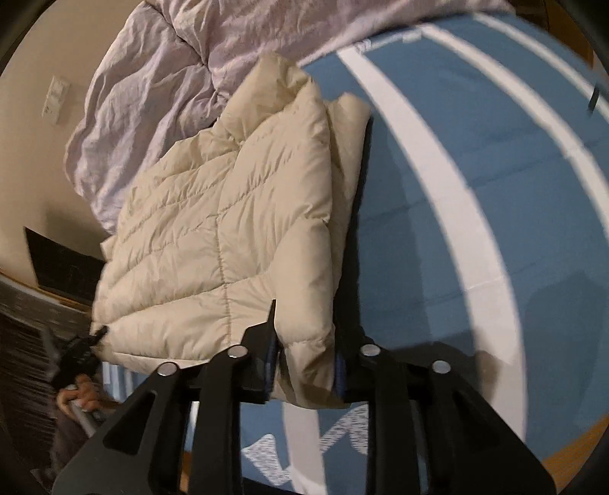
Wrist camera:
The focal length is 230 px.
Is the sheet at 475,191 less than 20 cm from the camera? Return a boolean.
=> True
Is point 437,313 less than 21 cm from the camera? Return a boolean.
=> True
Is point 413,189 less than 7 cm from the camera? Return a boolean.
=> False
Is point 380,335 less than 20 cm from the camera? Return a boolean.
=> True
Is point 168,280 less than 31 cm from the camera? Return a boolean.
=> True
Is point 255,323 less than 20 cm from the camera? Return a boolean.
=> True
